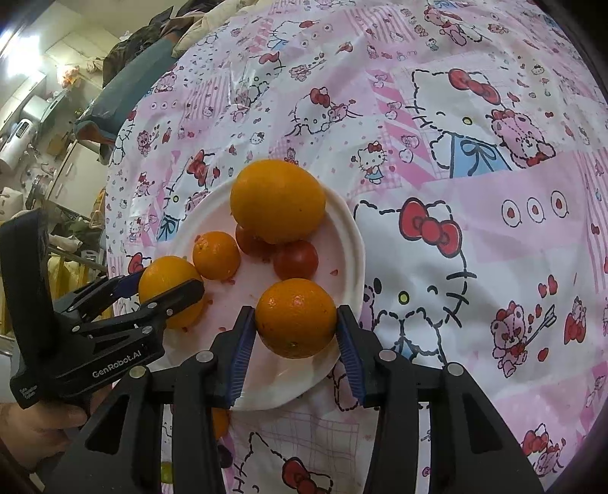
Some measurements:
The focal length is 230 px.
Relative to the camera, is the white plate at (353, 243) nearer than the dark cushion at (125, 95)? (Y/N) Y
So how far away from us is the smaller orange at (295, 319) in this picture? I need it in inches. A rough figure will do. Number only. 4
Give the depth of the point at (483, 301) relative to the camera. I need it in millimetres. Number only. 98
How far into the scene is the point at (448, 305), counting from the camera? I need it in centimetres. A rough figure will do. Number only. 11
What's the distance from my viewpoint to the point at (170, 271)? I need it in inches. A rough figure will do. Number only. 7
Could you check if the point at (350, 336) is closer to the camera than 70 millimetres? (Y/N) N
